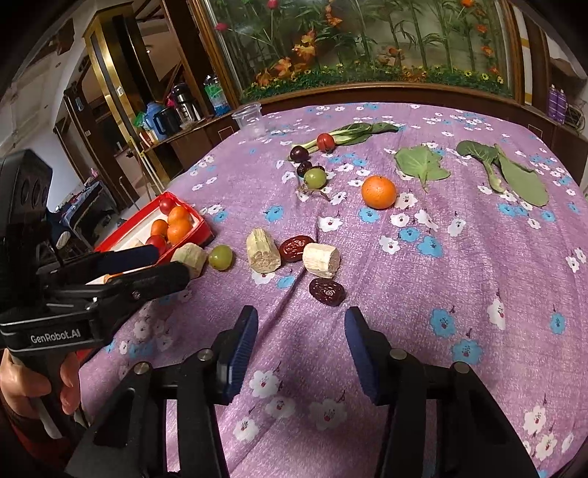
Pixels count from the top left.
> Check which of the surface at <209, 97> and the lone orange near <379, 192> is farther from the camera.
surface at <209, 97>
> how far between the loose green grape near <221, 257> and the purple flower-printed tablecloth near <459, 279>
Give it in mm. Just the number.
215
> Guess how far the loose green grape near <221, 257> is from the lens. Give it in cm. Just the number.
21.2
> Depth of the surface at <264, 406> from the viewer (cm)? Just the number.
12.5
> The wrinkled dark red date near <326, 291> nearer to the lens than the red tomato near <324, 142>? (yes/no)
Yes.
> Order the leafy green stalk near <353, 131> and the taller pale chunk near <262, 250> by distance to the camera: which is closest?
taller pale chunk
